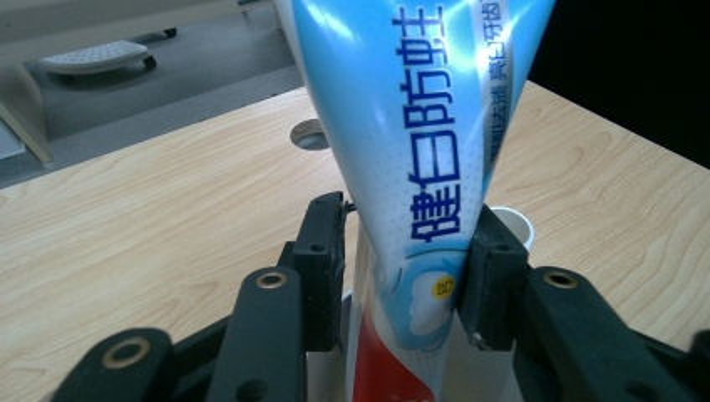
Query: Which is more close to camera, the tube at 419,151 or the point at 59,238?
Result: Going with the tube at 419,151.
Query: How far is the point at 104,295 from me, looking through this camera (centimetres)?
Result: Somewhere near 23.5 centimetres.
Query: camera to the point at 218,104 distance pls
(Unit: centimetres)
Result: The camera is 150.3 centimetres from the point at 218,104.
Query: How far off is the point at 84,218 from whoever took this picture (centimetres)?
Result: Looks like 28.0 centimetres.
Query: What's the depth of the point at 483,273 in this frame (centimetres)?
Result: Around 7.6 centimetres.
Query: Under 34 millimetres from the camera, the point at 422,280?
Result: No
